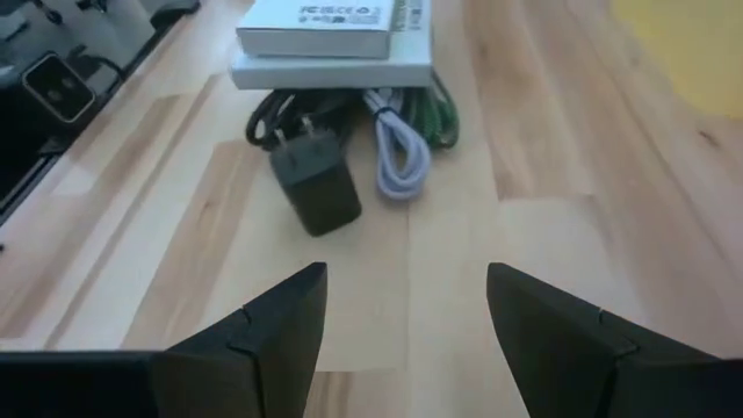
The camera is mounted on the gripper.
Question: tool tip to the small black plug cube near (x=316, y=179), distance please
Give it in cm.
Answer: 7.4 centimeters

